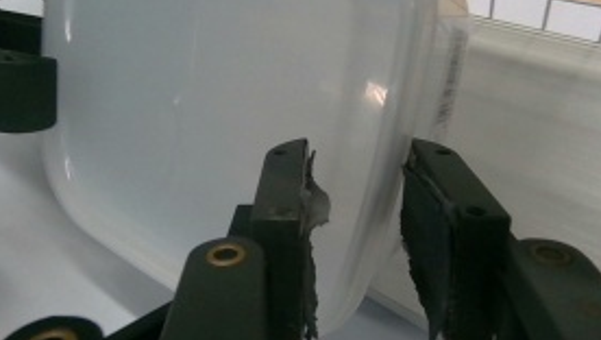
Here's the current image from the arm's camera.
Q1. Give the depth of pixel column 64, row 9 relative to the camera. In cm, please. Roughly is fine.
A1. It's roughly 15 centimeters from the lens.

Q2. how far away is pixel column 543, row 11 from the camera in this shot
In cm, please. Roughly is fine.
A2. Close to 24 centimeters.

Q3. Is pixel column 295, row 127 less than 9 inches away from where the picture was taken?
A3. Yes

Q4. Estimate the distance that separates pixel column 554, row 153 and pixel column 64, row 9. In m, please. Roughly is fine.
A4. approx 0.18 meters

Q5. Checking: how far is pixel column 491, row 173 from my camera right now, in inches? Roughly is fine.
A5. About 7 inches from the camera.

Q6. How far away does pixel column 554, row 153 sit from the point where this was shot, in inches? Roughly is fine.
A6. Close to 7 inches.

